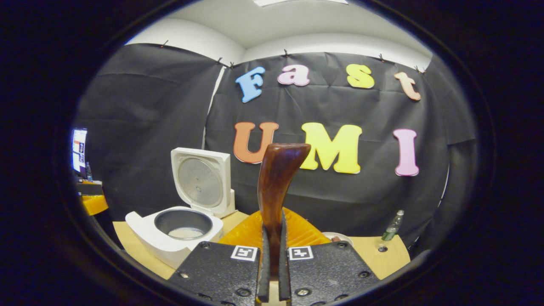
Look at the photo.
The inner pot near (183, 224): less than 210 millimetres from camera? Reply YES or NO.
NO
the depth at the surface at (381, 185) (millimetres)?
530
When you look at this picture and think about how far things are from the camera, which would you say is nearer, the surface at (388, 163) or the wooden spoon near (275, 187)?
wooden spoon near (275, 187)
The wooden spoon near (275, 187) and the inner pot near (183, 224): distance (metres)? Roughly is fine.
0.46
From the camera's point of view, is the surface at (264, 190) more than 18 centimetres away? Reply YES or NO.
NO
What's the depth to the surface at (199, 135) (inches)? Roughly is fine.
35
